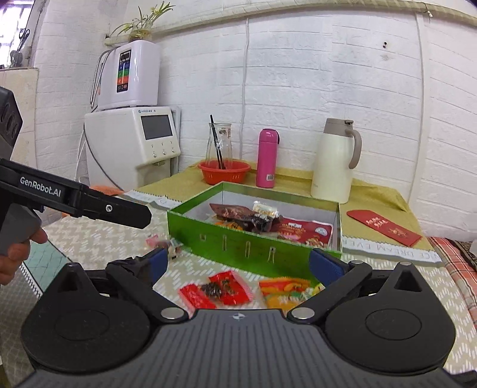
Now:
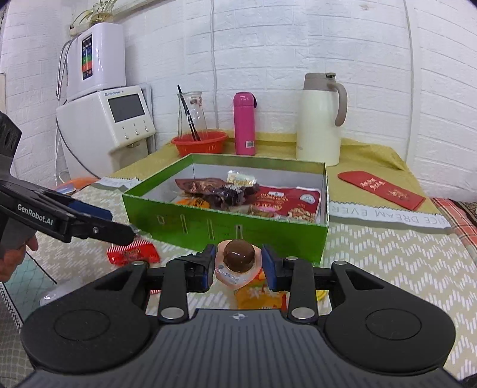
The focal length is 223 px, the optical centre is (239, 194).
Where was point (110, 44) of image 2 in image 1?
[147, 63]
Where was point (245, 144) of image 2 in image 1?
[266, 176]
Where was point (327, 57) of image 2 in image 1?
[347, 103]
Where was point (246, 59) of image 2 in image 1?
[274, 97]
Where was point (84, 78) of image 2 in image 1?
[118, 90]
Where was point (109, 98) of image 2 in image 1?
[142, 115]
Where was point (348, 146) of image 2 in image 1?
[358, 187]
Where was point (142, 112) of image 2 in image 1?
[170, 134]
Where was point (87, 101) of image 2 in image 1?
[120, 114]
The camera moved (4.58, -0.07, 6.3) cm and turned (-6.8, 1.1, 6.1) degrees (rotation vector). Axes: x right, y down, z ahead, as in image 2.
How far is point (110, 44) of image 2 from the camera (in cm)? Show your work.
In image 1: (147, 63)
Lens distortion: too large to triangulate
Estimated depth: about 58.5 cm
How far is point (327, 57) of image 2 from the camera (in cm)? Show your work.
In image 1: (347, 103)
Lens distortion: too large to triangulate
Estimated depth: about 54.6 cm
